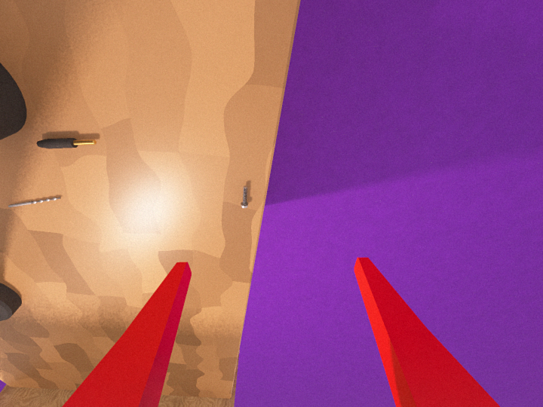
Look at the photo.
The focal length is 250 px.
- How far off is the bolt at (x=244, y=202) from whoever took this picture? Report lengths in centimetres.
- Estimated at 24.3 centimetres.
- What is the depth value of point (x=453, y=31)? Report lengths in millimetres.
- It's about 826 millimetres away.
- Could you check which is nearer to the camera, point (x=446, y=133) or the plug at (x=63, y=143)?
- The plug at (x=63, y=143) is nearer.
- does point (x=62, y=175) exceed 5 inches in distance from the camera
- Yes.
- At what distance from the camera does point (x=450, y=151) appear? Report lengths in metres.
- Its depth is about 1.088 metres.
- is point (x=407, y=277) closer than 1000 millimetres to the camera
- No.
